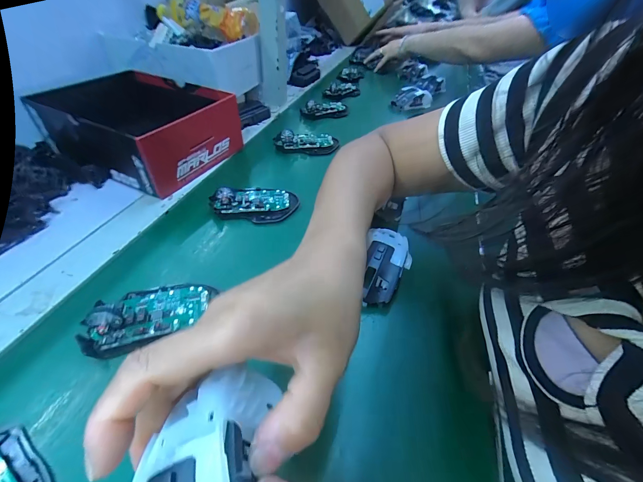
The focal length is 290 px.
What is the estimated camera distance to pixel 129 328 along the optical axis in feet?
0.84

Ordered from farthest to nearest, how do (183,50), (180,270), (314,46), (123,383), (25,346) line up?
1. (314,46)
2. (183,50)
3. (180,270)
4. (25,346)
5. (123,383)

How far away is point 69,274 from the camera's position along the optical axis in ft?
1.01

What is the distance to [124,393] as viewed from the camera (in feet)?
0.35

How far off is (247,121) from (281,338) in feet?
1.81

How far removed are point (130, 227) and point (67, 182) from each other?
0.15m

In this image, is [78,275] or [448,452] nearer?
[448,452]

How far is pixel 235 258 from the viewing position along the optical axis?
0.40m

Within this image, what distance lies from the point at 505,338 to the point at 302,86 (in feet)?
2.48

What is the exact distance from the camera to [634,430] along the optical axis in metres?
0.13

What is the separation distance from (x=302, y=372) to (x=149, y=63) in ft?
2.11

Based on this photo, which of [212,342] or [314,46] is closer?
[212,342]

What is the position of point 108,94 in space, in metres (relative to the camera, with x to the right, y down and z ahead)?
(-0.378, -0.260, 0.519)

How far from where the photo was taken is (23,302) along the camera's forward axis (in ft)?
0.93

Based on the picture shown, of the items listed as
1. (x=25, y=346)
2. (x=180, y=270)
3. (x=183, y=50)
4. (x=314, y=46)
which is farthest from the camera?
(x=314, y=46)

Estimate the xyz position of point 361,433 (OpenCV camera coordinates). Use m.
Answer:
(0.038, 0.185, 0.282)

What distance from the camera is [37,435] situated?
0.701ft

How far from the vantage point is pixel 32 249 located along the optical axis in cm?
33.5

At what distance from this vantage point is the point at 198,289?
295mm

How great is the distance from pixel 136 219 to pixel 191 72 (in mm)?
319

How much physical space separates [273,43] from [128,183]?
392 millimetres

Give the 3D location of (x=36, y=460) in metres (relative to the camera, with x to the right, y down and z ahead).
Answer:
(-0.196, 0.151, 0.201)

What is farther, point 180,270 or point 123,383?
point 180,270
